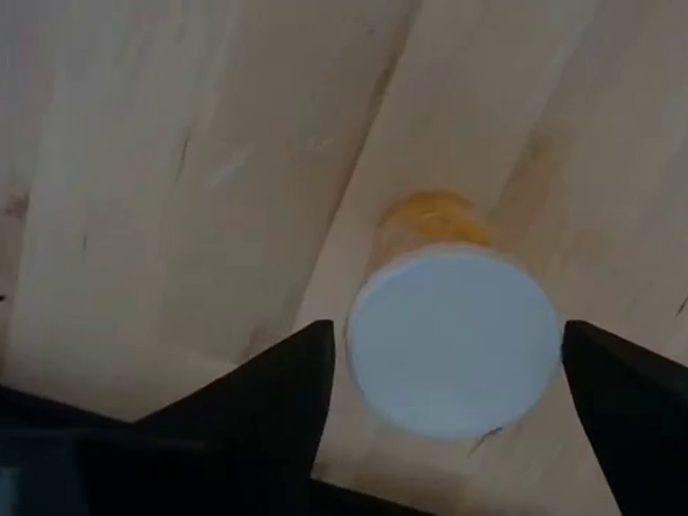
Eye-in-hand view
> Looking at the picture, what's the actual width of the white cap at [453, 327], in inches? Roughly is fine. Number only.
2
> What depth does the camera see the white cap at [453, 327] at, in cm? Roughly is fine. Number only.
10
